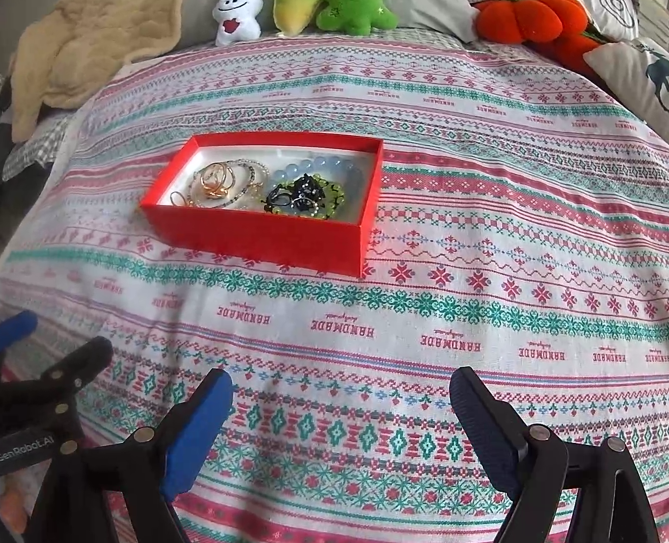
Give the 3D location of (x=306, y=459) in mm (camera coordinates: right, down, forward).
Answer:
(-16, 105, 146)

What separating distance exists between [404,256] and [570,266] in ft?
0.499

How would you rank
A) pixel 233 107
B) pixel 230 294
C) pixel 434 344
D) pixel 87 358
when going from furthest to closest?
pixel 233 107 → pixel 230 294 → pixel 434 344 → pixel 87 358

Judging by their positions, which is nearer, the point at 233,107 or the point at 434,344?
the point at 434,344

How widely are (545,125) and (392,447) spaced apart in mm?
413

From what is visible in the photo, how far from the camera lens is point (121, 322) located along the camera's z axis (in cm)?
20.6

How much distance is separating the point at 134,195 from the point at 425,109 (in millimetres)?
355

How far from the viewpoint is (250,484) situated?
0.468 ft

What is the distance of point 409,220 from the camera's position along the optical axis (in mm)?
240

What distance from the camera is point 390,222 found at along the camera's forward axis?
24.2 centimetres

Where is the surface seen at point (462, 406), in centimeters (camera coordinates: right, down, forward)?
(4.4, 4.6, 9.0)

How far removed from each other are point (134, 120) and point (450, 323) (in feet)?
1.863

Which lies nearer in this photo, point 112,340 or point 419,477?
point 419,477

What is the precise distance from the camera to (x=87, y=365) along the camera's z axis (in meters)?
0.114

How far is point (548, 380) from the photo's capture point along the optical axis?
16.1 centimetres

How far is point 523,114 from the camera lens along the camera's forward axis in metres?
0.308

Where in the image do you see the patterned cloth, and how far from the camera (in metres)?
(487,337), 0.181 metres

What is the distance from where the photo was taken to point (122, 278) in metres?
0.221
